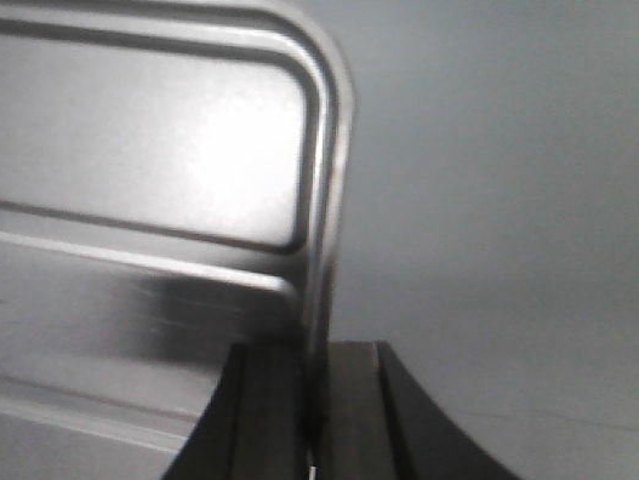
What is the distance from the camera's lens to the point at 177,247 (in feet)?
0.41

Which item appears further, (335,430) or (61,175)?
(61,175)

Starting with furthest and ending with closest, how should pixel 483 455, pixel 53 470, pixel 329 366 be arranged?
1. pixel 53 470
2. pixel 329 366
3. pixel 483 455

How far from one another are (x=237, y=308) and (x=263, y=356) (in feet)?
0.06

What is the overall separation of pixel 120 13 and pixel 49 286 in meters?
0.06

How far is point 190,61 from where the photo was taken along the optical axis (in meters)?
0.12

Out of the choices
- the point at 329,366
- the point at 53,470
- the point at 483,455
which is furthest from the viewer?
the point at 53,470

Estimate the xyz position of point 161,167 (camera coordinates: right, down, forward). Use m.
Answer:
(-0.033, -0.015, 0.124)

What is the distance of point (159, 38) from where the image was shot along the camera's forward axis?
11.6 cm

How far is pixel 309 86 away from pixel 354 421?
6.2 centimetres

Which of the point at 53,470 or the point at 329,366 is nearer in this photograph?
the point at 329,366

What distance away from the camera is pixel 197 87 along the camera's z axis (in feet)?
0.39

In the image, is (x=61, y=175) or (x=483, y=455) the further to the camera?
(x=61, y=175)

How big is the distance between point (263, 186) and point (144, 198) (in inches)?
1.03

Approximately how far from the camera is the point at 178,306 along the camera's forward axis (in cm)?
12.6

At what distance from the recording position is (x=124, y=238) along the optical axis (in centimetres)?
12.7

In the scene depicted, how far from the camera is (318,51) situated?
0.11 metres

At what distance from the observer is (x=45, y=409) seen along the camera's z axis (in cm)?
14.1

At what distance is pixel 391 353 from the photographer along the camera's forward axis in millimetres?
114

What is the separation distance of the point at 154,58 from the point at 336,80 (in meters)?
0.04

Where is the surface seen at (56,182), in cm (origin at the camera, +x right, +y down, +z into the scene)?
(-5.7, -1.2, 12.7)

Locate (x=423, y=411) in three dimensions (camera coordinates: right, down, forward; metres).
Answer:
(0.016, 0.026, 0.092)
